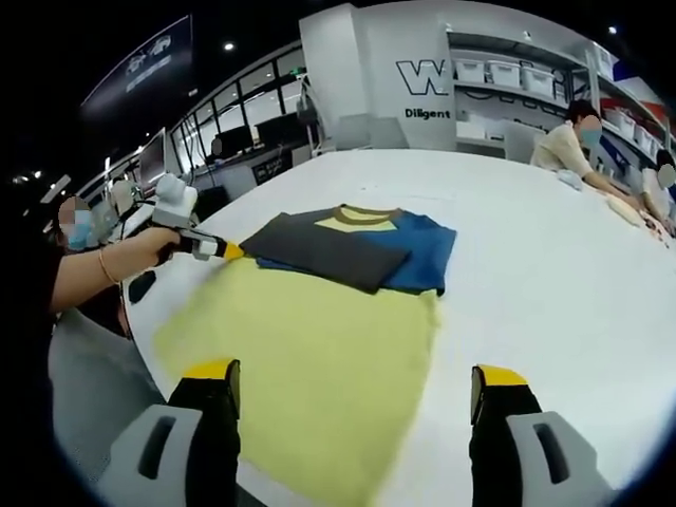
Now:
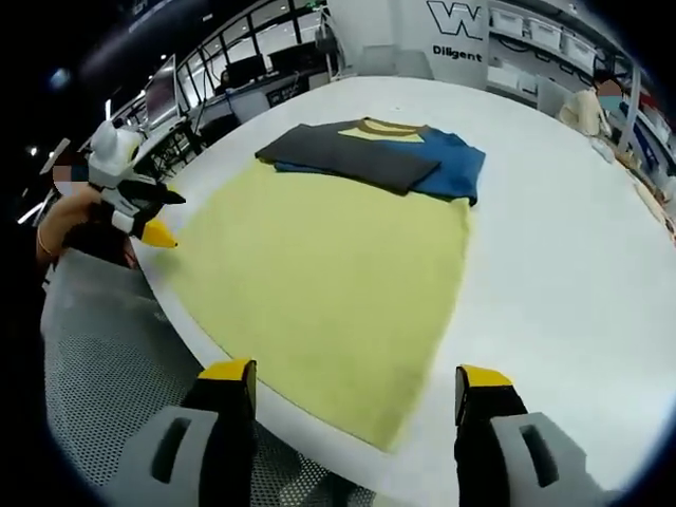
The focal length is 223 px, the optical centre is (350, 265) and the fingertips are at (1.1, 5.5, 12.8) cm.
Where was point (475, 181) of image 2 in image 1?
[444, 268]
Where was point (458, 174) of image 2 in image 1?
[427, 263]
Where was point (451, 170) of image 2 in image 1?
[420, 259]
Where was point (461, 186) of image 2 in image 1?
[429, 277]
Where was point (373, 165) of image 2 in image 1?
[346, 262]
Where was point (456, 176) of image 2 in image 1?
[425, 266]
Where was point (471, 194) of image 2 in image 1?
[439, 285]
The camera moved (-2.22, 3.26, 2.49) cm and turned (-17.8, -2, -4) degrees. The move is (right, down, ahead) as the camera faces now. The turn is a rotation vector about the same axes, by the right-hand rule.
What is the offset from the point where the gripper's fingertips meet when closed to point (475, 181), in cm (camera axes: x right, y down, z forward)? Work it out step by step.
Match in image 1: (444, 268)
Lens distortion: too large to triangulate
Depth ≈ 23.0 cm
Right of the camera ≈ 15.4 cm
Down from the camera ≈ -10.4 cm
Offset = (right, down, depth) - fingertips = (15.4, -10.4, 23.0) - (1.1, 5.5, 12.8) = (14.3, -15.9, 10.2) cm
Between the fingers? no
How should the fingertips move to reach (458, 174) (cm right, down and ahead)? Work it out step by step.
Match in image 1: (427, 263)
Lens distortion: too large to triangulate
Depth ≈ 24.0 cm
Right of the camera ≈ 13.5 cm
Down from the camera ≈ -11.3 cm
Offset = (right, down, depth) - fingertips = (13.5, -11.3, 24.0) - (1.1, 5.5, 12.8) = (12.4, -16.8, 11.2) cm
Between the fingers? no
